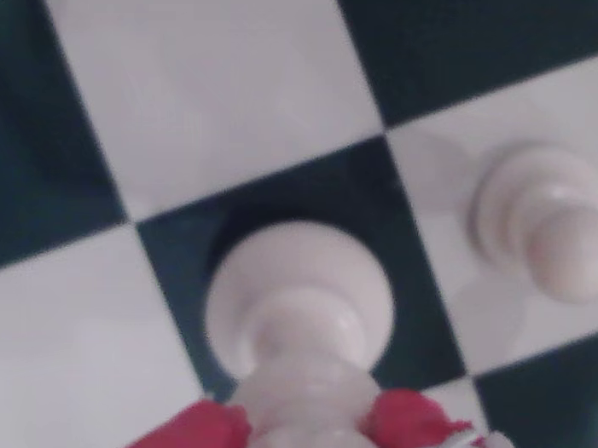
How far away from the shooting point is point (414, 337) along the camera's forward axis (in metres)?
0.148

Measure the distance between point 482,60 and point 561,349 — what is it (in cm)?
4.3

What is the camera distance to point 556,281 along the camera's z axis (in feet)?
0.384

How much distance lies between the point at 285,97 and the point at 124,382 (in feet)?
0.158

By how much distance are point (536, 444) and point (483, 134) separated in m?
0.047

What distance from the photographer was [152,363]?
0.151 metres

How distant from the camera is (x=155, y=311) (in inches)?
5.88

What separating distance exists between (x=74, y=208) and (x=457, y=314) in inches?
2.20

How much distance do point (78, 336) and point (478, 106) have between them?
0.216ft

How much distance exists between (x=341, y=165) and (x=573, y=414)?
0.050 meters

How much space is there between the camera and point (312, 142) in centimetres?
14.3

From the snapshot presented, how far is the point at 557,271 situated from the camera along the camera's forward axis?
0.117m

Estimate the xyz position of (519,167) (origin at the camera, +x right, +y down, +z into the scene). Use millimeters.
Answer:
(29, -8, 138)

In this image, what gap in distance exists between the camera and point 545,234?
11.8 cm

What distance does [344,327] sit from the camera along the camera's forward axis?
0.433ft

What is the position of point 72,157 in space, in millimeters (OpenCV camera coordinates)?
(-32, -9, 145)

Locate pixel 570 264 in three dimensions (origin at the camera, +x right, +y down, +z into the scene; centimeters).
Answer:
(3.1, 0.5, 11.6)

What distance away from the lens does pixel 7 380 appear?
0.503 feet
